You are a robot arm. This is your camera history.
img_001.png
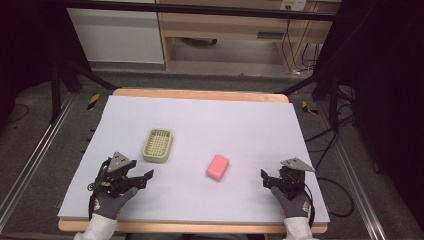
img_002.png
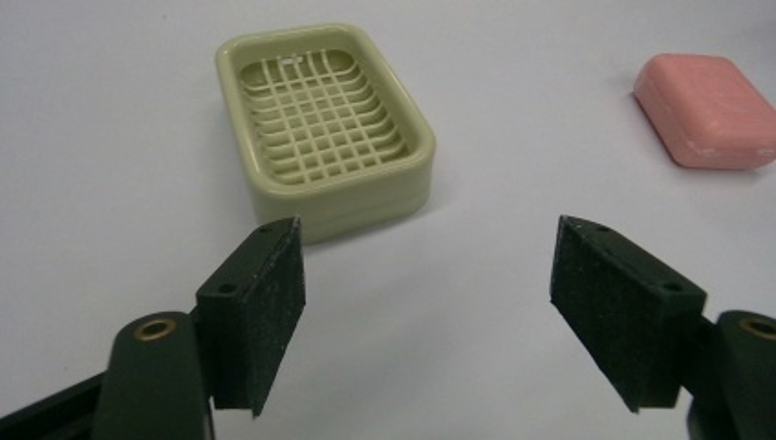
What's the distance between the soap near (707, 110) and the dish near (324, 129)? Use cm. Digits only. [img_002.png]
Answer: 20.6
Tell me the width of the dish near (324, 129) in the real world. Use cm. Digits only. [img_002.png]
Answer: 8.3
